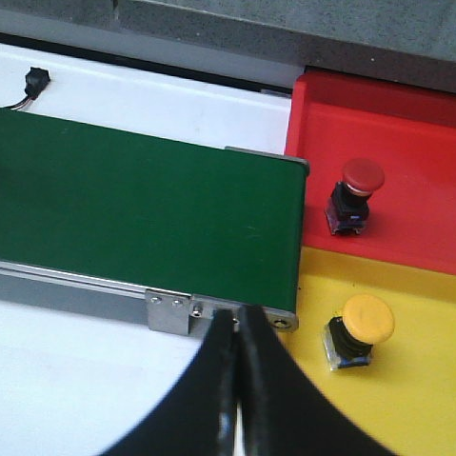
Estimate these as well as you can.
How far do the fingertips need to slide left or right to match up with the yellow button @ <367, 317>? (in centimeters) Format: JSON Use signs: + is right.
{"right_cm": 8.9}

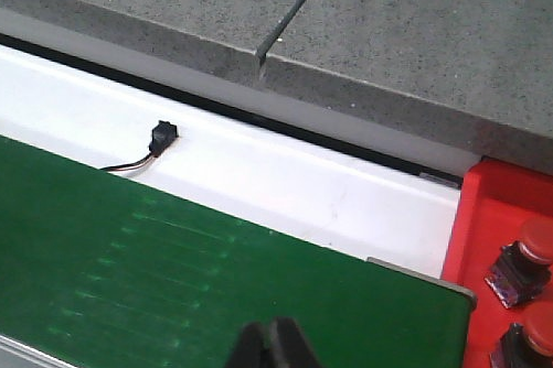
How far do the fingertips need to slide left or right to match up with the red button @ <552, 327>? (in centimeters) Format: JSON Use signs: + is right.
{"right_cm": 17.8}

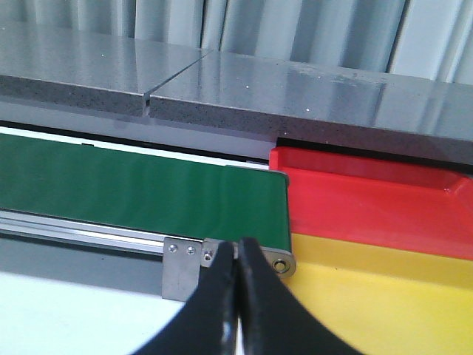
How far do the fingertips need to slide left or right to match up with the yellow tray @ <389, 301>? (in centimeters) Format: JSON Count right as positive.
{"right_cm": 14.9}

